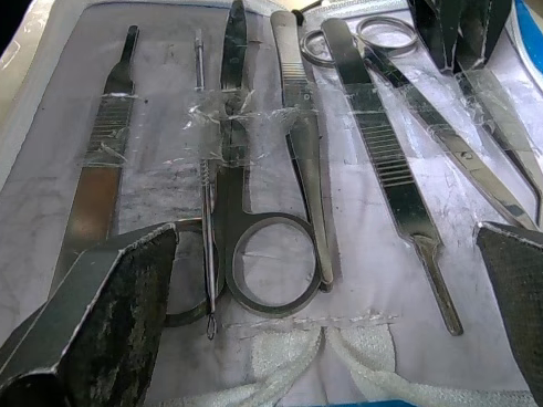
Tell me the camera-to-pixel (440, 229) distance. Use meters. It's about 0.101 m away.
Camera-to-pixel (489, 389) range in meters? It's 0.075 m away.
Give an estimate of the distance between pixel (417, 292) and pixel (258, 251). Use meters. I get 0.036 m.
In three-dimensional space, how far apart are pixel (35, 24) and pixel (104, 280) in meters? About 0.153 m apart.
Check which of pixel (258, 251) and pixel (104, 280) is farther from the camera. Pixel (258, 251) is the farther one.
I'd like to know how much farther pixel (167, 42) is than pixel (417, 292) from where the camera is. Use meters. Around 0.068 m deeper.
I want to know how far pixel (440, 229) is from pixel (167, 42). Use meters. The distance is about 0.114 m.
